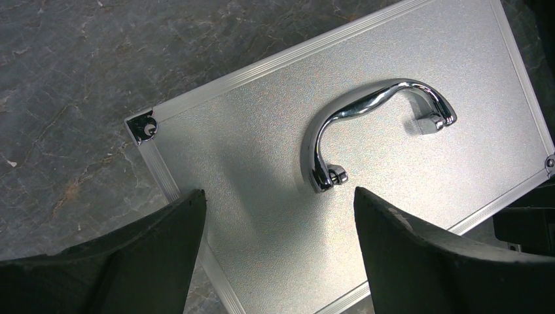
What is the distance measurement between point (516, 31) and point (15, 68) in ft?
1.963

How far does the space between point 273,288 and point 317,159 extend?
3.08 inches

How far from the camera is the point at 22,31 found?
269mm

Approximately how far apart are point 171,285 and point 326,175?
0.095 metres

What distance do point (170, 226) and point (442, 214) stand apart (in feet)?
0.551

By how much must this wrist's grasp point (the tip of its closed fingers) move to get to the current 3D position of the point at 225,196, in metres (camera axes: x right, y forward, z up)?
(-0.029, 0.005, -0.003)

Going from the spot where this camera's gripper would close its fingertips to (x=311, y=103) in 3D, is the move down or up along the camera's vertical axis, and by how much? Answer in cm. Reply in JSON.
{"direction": "up", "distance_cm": 5.0}

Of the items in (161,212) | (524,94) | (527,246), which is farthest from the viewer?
(527,246)

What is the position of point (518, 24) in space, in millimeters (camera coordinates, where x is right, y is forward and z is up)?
(326, 388, 184)

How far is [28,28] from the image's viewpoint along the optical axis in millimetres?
270

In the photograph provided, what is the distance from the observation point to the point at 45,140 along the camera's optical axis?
0.902 ft

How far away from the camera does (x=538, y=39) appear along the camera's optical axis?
39.5 centimetres

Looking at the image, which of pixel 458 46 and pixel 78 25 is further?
pixel 78 25

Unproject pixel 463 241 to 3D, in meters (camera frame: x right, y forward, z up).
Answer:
(0.052, 0.080, -0.024)

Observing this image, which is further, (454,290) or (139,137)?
(139,137)

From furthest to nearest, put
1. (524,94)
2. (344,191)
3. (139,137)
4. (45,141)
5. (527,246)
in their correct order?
1. (45,141)
2. (527,246)
3. (524,94)
4. (344,191)
5. (139,137)

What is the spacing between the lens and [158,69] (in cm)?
29.5

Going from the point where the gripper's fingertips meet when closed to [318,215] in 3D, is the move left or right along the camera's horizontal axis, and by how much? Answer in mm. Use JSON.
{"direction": "right", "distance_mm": 23}

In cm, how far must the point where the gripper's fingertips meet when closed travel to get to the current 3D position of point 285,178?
1.5

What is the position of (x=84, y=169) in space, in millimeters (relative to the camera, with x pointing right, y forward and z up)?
(-199, 282, -12)

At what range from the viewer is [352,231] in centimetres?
17.2

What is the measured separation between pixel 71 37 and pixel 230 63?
0.156 metres

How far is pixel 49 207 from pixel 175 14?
233 mm

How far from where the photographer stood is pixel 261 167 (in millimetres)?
158

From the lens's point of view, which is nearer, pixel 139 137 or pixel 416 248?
pixel 416 248

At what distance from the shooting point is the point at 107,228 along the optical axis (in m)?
0.288

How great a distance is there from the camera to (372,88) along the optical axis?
6.58 inches
